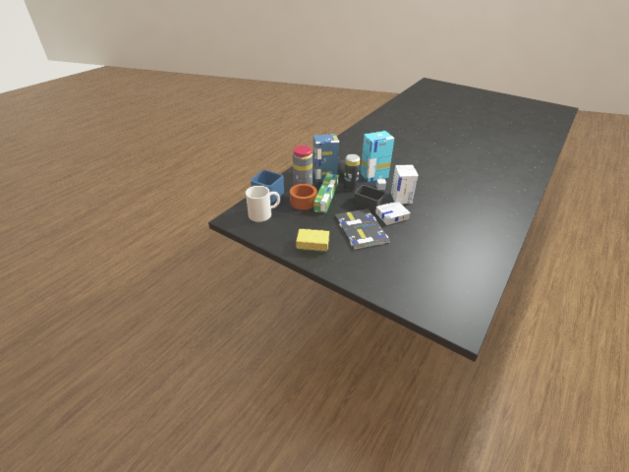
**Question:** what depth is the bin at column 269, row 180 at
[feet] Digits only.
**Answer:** 4.8

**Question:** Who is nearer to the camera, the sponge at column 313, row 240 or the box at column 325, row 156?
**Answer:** sponge

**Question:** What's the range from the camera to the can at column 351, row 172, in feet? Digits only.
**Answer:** 4.7

